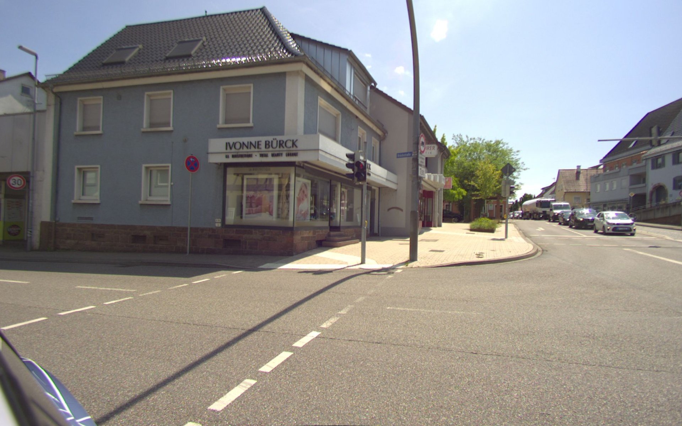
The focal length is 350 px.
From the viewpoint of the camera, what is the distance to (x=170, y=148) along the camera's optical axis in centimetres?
1317

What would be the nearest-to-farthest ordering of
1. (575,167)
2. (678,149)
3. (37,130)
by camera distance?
(37,130)
(678,149)
(575,167)

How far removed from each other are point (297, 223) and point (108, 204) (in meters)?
7.87

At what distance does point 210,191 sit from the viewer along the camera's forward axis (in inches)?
500

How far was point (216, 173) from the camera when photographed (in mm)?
12643

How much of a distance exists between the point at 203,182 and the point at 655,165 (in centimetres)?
5385

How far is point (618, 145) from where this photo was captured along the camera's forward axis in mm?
55146

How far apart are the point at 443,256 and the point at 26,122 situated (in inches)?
714

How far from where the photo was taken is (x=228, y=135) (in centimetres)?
1253

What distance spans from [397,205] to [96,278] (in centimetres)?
1533

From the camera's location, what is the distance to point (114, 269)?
1023cm

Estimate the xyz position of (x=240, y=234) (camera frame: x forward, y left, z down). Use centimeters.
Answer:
(1228, 329, 76)

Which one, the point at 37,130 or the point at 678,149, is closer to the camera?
the point at 37,130

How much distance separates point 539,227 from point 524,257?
2613cm

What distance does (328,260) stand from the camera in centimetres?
1092

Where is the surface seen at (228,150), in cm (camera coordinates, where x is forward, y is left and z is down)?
(1185, 360, -199)

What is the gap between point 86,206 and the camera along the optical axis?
1422 cm

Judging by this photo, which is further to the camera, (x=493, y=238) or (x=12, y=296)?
(x=493, y=238)

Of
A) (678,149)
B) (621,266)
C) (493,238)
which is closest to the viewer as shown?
(621,266)

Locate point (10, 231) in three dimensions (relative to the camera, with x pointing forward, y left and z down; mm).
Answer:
(17972, 16492, 962)

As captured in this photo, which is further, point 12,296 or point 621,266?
point 621,266

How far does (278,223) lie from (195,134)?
178 inches

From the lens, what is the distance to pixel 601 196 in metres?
55.5
